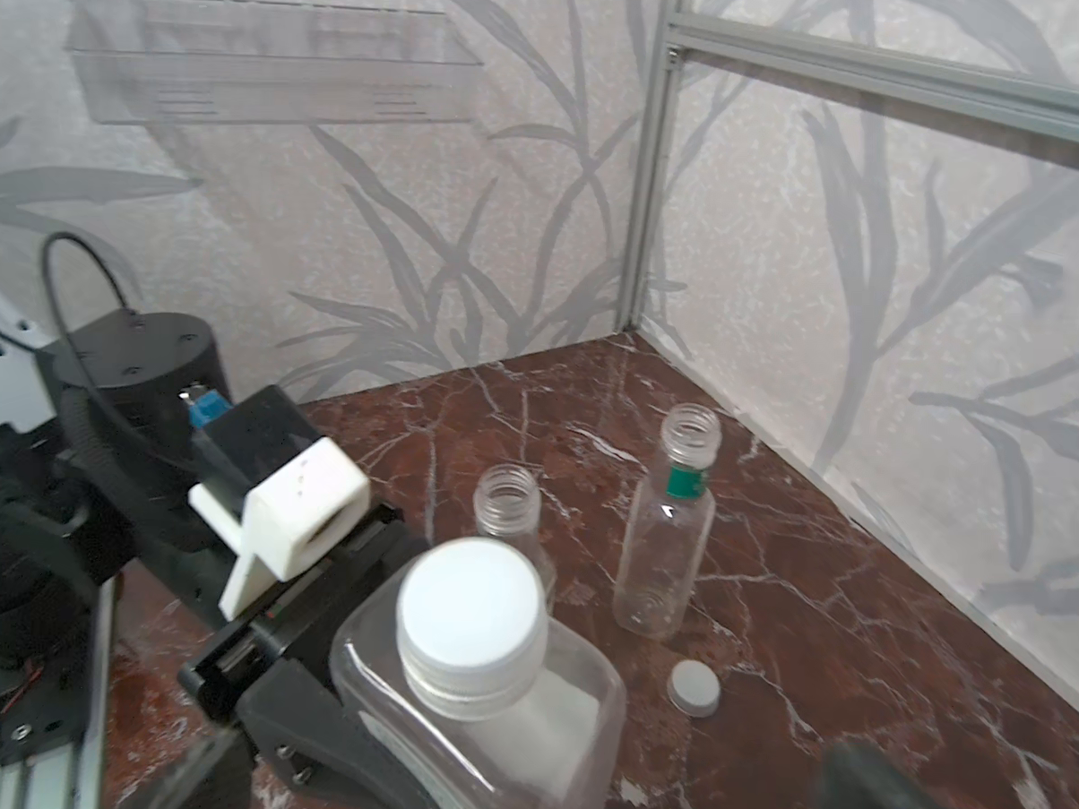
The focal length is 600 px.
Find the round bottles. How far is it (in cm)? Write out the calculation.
Position in the image: (668, 546)
Opposite edges: (630, 509), (709, 531)
Span in pixels = sqrt((709 - 630)^2 + (531 - 509)^2) = 82 px
Real span: about 6.2 cm
Distance = focal length * real span / span in pixels = 600 * 6.2 / 82 = 45.4 cm
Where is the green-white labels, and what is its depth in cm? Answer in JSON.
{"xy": [686, 483], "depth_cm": 44.3}
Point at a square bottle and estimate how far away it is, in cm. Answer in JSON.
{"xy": [525, 770], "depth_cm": 15.9}
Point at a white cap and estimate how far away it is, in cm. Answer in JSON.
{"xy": [471, 611], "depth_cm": 15.6}
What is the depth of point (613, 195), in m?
0.888
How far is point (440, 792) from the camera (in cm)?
17.7
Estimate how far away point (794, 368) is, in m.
0.742
